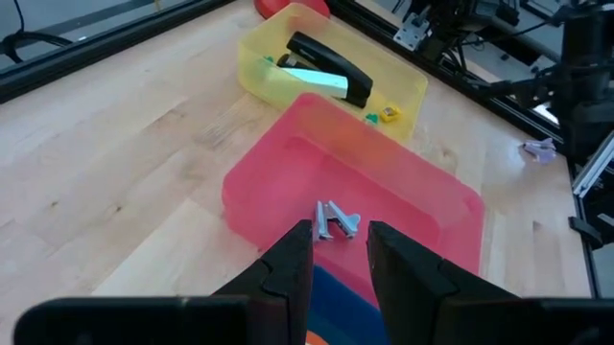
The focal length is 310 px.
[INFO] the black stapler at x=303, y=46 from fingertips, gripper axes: 2.0 centimetres left, 7.9 centimetres up and 40.0 centimetres forward
